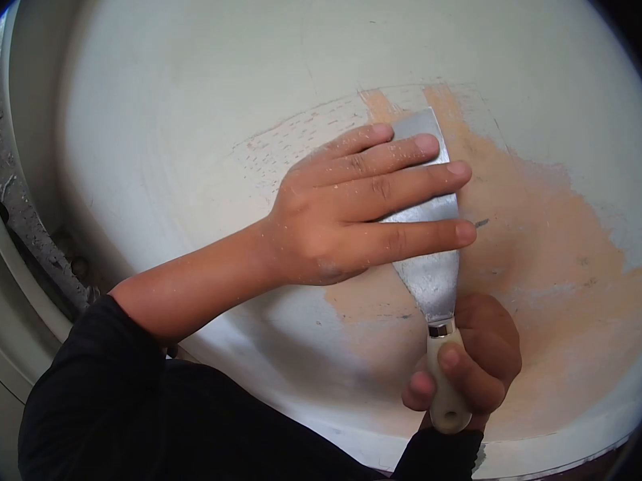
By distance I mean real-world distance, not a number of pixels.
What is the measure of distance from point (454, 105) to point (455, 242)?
0.265 ft

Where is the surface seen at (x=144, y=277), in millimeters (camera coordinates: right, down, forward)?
(-179, 37, 203)

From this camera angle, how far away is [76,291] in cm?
82.6

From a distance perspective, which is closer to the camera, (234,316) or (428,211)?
(428,211)

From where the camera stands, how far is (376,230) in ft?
0.414

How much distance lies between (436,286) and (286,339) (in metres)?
0.348

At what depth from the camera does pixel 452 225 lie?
116 mm

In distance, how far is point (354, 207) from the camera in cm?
12.8

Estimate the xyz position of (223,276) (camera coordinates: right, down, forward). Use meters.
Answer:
(-0.081, 0.030, 0.194)

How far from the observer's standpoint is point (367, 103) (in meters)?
0.135

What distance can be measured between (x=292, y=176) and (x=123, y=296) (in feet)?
0.689

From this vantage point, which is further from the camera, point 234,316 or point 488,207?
point 234,316

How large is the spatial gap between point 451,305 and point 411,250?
0.044 m

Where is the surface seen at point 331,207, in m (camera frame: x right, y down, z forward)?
(0.006, -0.017, 0.129)

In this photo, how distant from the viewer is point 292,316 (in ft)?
1.141

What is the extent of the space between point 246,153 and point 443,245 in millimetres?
163

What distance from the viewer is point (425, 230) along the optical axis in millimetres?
120

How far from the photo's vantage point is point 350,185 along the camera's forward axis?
5.09 inches

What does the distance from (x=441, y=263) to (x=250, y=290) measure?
145 millimetres

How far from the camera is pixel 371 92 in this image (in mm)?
129
